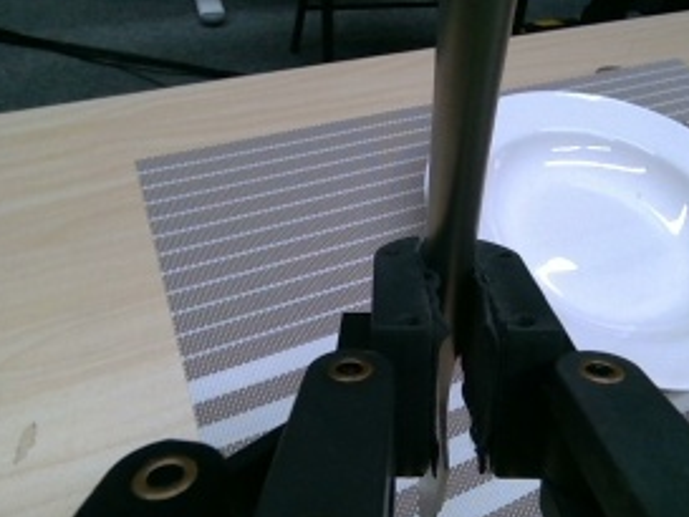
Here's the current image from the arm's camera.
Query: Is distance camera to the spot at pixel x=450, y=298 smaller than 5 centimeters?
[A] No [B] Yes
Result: [A] No
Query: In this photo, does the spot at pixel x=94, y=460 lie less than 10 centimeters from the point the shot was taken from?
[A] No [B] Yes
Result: [A] No
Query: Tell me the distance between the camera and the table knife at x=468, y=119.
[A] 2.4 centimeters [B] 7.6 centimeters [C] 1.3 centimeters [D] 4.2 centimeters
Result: [B] 7.6 centimeters
